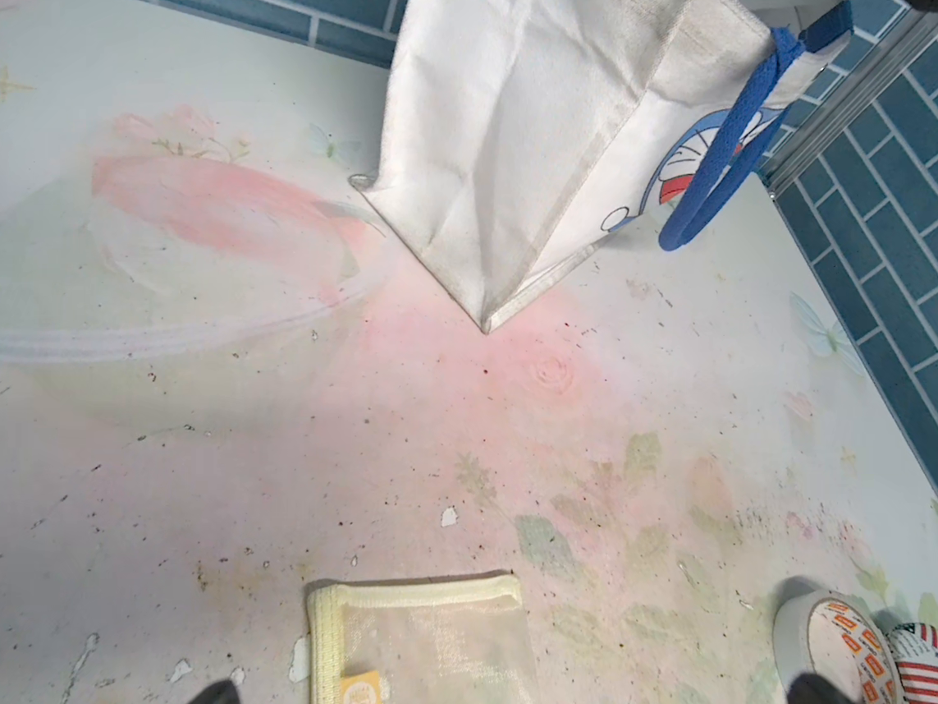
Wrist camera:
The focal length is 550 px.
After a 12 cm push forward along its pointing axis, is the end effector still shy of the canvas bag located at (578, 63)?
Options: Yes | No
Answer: Yes
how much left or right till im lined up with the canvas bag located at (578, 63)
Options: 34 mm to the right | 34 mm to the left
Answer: 34 mm to the right
